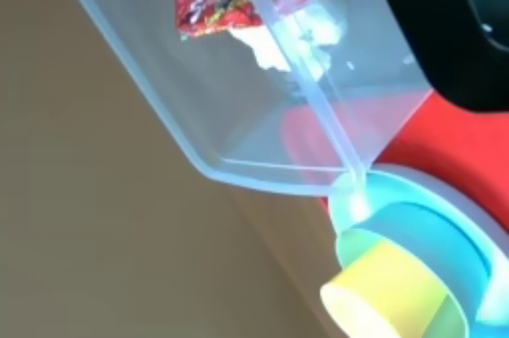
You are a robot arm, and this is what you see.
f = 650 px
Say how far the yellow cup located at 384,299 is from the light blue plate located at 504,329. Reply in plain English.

107 millimetres

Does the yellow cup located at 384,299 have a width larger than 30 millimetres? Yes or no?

yes

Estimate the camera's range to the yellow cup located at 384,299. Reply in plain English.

431 millimetres or so.

